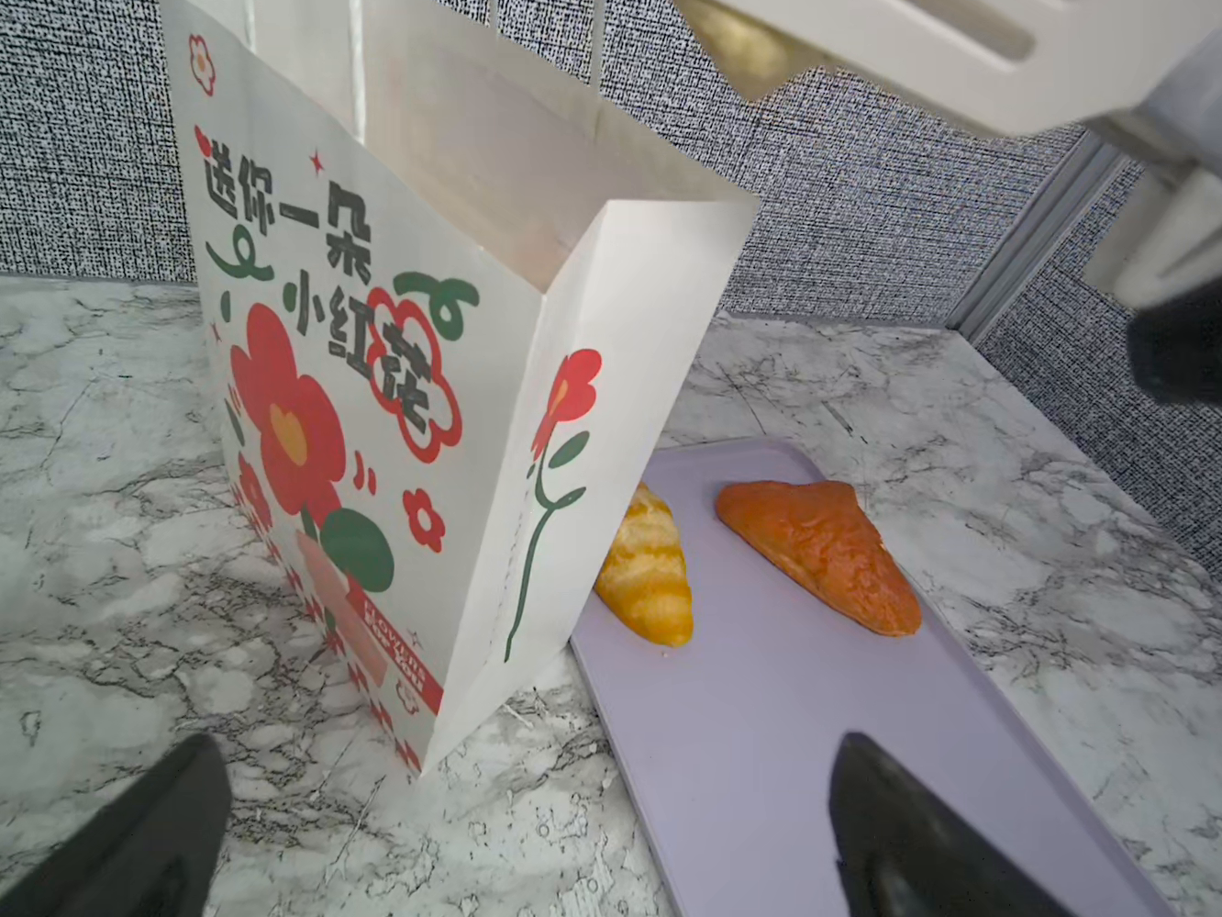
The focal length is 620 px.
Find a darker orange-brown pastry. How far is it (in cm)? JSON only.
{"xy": [810, 531], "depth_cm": 42.2}
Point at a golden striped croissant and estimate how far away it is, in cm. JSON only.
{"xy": [645, 588], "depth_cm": 37.2}
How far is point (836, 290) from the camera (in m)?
0.744
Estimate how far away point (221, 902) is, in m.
0.259
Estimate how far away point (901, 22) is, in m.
0.100
